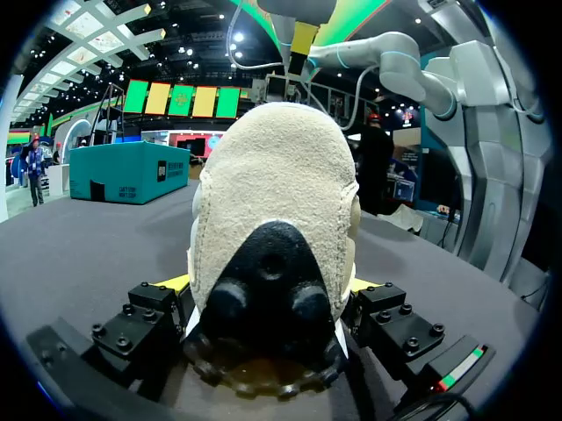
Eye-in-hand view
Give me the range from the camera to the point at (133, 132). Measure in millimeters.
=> Around 4252 mm.
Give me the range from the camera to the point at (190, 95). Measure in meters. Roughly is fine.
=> Around 4.31 m.
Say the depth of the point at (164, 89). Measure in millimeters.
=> Around 4087 mm.
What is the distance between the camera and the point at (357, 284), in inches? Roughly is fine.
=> Around 3 in.
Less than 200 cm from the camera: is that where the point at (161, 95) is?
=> No.
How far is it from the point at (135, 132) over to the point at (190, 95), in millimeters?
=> Around 2132 mm.
